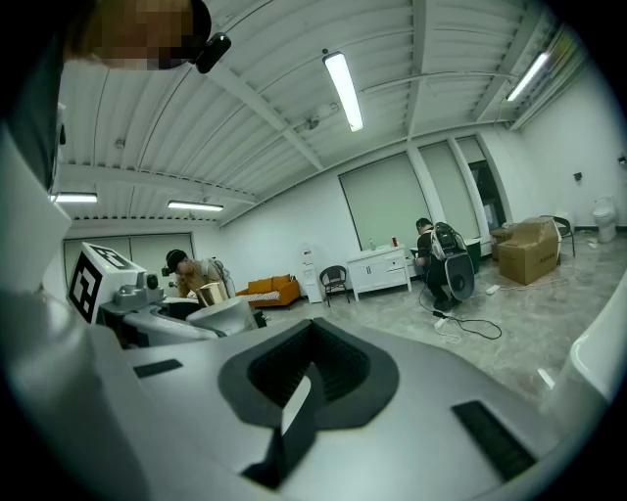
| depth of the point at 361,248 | 3.1 metres. |
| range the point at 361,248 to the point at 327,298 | 1.3 metres. |
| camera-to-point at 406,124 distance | 2.0 metres. |
